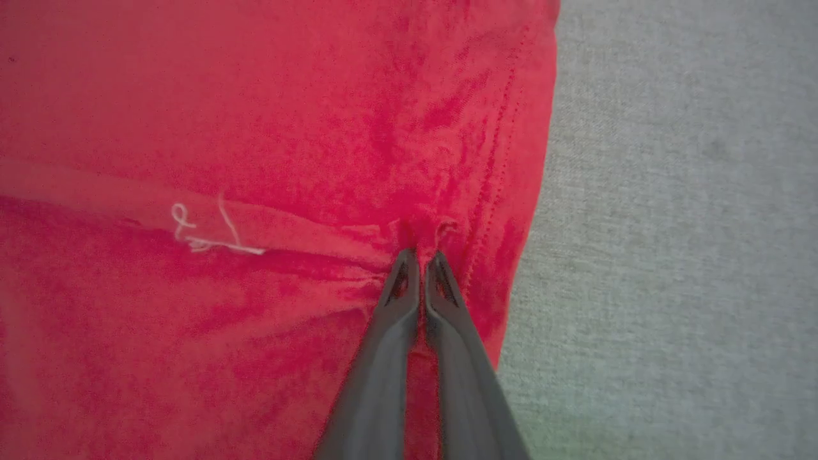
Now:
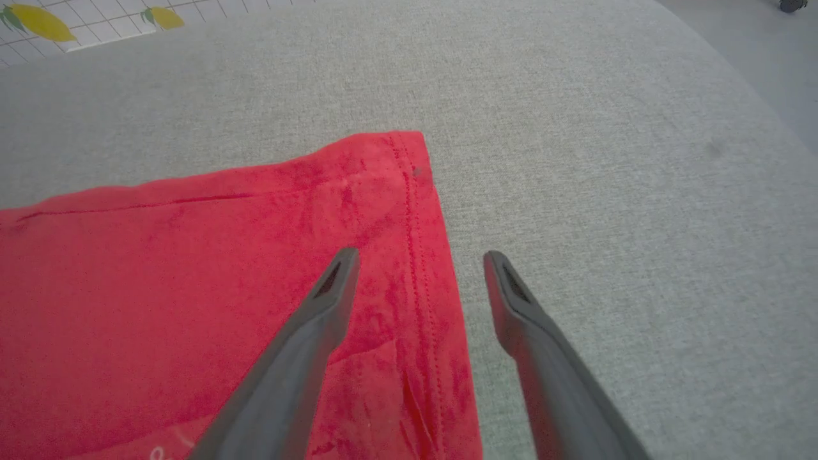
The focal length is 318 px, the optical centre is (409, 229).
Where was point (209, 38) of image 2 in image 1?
out of view
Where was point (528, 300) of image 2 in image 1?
on the gripper
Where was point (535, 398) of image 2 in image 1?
on the gripper
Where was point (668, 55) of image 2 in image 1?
out of view
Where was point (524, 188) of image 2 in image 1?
[702, 215]
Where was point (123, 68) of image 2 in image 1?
out of view
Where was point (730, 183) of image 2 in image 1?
out of view
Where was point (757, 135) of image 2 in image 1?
out of view
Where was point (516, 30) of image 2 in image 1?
out of view
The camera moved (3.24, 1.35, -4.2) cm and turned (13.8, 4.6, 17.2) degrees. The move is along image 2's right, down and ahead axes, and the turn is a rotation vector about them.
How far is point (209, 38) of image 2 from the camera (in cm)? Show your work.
Same point in image 1: out of view, so can't triangulate
Depth ~ 24.0 cm
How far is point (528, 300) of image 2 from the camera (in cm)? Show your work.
Same point in image 1: it moves with the camera, so can't triangulate
Depth ~ 8.7 cm
